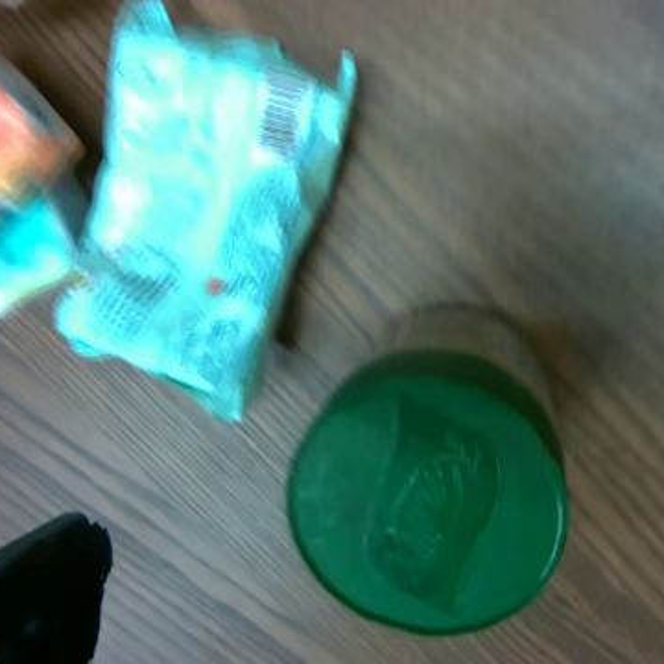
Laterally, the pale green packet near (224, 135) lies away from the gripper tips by 6.1cm to the left.
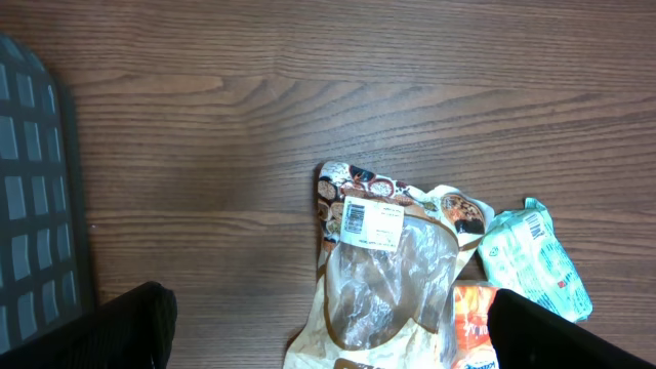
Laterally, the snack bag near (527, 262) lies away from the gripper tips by 18.8cm to the right.
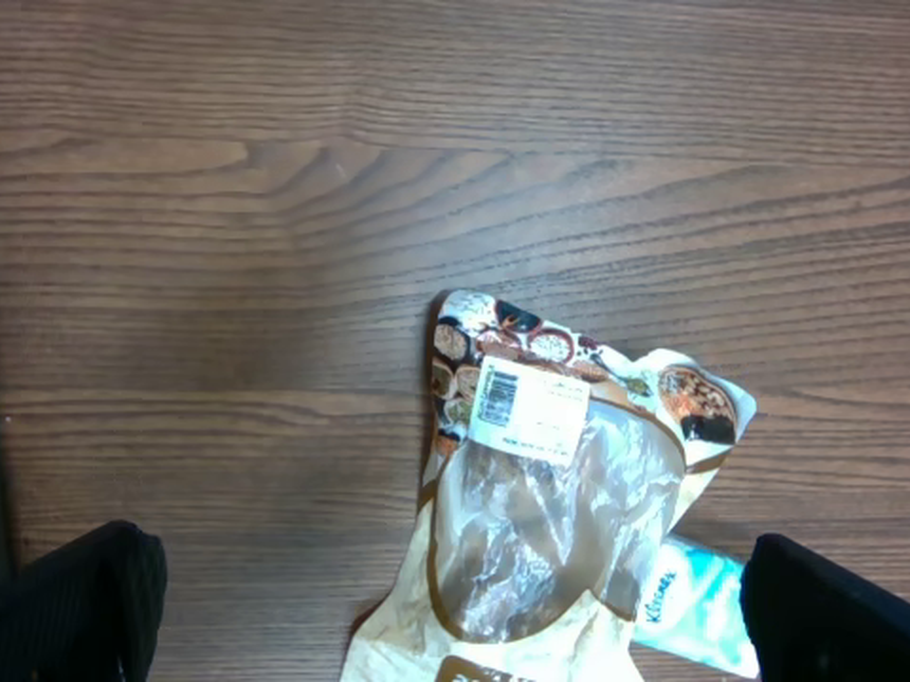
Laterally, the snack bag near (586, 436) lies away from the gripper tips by 6.1cm to the right.
